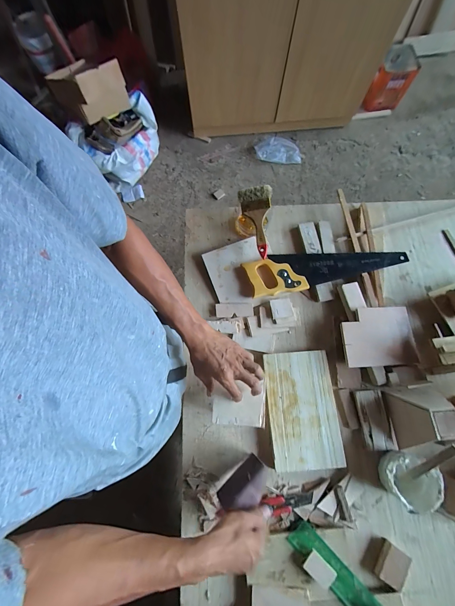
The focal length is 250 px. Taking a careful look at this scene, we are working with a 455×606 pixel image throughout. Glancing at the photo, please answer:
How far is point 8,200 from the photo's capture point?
179 mm

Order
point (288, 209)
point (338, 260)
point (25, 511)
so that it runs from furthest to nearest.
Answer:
1. point (288, 209)
2. point (338, 260)
3. point (25, 511)

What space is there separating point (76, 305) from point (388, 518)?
68.2 centimetres

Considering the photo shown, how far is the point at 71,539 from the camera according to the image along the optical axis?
305mm

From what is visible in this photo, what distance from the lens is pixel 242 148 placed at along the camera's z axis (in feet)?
5.784

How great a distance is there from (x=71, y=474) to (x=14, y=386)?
9.4 centimetres

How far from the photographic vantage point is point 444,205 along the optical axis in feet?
2.316

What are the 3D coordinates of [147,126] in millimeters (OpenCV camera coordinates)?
(-479, -1062, 1508)

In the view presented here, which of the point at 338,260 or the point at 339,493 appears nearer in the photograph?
the point at 339,493

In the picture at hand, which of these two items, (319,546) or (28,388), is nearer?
(28,388)

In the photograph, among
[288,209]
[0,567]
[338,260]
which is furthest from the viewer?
[288,209]

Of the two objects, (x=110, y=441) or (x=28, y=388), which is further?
(x=110, y=441)

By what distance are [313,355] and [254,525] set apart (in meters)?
0.331

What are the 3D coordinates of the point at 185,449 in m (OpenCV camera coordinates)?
(-0.089, 0.309, 0.530)

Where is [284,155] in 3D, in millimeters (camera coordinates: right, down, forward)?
(399, -1037, 1770)

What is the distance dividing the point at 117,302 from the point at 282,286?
42.8 cm

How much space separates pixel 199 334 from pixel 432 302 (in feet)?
1.925

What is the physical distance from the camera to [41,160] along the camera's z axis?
0.688 ft

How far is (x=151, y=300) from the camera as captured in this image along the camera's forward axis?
41.3 centimetres

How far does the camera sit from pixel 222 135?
182.9 cm

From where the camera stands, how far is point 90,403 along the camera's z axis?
0.253 m

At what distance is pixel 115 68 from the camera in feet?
4.059

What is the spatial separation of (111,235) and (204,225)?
1.264 ft
